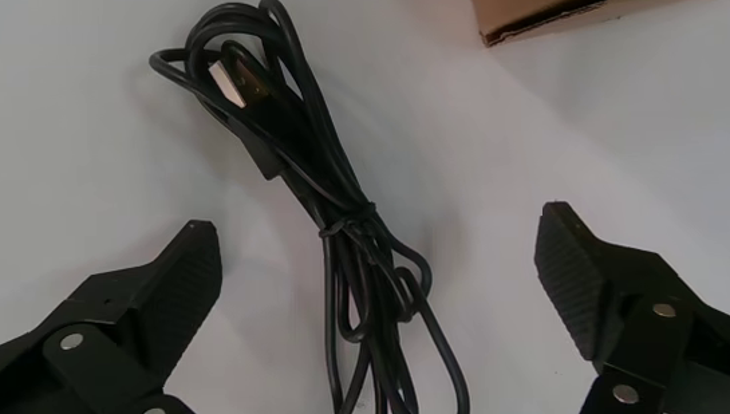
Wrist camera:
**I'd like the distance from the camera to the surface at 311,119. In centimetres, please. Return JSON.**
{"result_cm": 15.7}

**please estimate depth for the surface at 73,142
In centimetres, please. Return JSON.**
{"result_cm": 15.0}

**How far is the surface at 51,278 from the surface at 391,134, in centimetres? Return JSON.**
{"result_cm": 10.7}

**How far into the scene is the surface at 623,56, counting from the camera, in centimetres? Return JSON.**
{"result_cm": 22.6}

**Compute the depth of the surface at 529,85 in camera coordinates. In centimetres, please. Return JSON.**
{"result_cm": 20.9}

